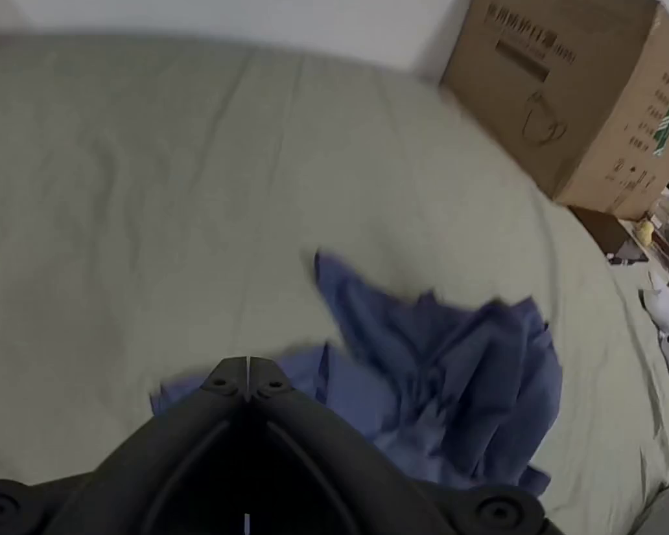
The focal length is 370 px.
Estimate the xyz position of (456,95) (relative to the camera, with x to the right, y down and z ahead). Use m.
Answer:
(0.396, -0.502, 1.020)

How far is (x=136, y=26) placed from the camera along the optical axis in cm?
72.2

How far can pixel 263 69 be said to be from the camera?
2.346 feet

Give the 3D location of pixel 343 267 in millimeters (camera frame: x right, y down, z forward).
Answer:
(10, 1, 396)

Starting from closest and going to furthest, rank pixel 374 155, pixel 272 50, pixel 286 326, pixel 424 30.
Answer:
pixel 286 326 → pixel 374 155 → pixel 272 50 → pixel 424 30

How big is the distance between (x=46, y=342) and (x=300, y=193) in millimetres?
340

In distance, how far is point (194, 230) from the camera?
0.371m

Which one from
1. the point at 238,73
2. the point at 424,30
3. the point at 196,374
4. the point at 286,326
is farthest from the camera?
the point at 424,30

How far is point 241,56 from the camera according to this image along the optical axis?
0.742 m

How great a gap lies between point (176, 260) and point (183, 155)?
7.21 inches

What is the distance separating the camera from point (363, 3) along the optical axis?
2.783ft

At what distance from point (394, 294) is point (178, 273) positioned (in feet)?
0.753

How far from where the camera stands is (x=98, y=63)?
0.549 meters

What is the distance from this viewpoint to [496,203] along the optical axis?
63.2 centimetres

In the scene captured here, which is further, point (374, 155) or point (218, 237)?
point (374, 155)

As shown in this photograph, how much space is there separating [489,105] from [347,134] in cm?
54.1

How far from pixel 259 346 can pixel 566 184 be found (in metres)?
0.729

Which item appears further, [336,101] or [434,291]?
[336,101]

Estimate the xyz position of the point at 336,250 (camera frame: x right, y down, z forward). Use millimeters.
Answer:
(2, -19, 423)

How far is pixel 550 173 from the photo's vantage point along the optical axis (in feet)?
2.419

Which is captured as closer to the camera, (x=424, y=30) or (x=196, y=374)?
(x=196, y=374)

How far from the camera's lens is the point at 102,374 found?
245 millimetres

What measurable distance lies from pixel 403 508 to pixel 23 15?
1200 millimetres
